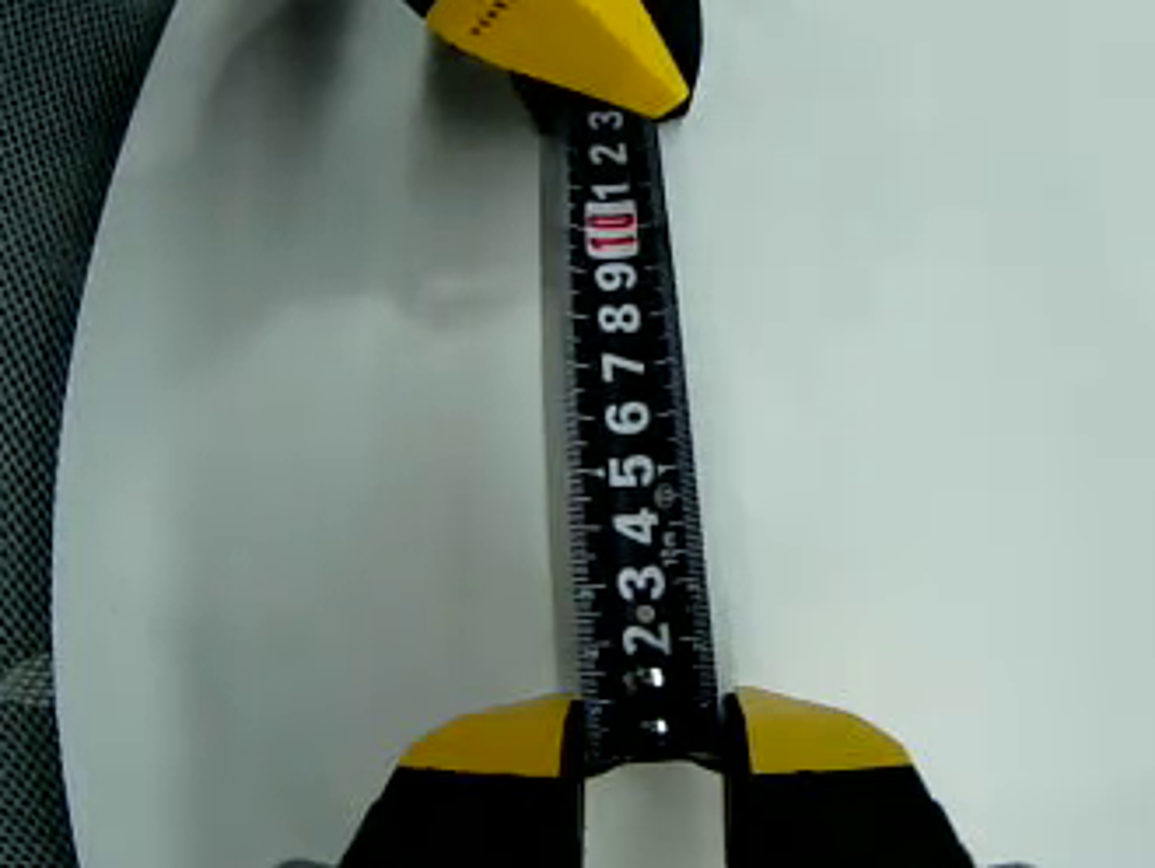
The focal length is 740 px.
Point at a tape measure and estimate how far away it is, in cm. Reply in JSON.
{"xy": [645, 673], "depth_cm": 11.4}
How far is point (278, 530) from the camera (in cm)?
14.4
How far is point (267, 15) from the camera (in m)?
0.20
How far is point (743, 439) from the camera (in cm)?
14.9
